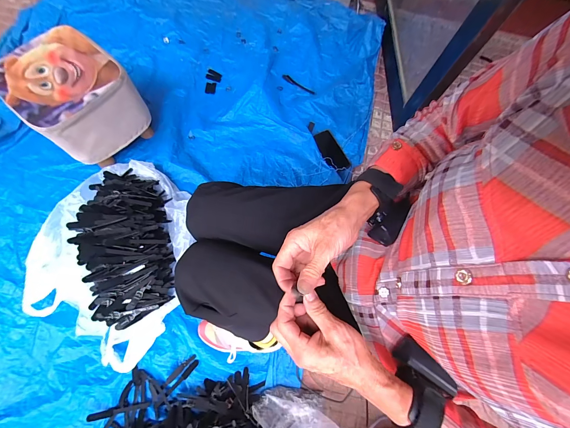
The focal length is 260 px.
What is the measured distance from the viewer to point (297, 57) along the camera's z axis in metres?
1.047

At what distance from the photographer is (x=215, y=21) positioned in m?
1.069

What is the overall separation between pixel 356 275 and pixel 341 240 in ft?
0.329

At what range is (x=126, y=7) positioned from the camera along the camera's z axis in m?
1.020

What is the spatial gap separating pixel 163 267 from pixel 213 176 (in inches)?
12.84

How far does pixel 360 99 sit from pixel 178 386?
3.635 feet

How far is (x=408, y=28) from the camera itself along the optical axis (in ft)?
3.717

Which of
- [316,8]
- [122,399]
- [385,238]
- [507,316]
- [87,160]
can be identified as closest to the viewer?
[507,316]

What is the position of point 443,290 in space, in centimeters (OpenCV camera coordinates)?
(13.4, 6.5, 22.1)

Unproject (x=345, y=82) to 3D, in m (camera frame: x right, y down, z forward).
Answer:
(0.232, -0.503, 0.996)

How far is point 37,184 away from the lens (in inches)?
33.05

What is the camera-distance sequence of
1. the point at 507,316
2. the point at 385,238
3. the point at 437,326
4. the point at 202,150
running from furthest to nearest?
1. the point at 202,150
2. the point at 385,238
3. the point at 437,326
4. the point at 507,316

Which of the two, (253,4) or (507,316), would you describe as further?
(253,4)

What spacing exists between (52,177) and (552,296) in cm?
116.1

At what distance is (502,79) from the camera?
0.791 feet

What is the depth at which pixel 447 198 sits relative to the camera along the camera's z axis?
228 mm

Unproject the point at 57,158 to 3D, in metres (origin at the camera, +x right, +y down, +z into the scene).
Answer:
(-0.753, -0.185, 0.866)

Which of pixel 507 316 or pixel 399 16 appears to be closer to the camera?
pixel 507 316

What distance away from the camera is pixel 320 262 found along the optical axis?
0.283 m

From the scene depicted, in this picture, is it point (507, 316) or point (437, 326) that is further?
point (437, 326)

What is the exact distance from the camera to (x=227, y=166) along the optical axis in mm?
889

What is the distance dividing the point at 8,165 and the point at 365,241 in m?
1.142

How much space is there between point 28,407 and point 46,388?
51mm
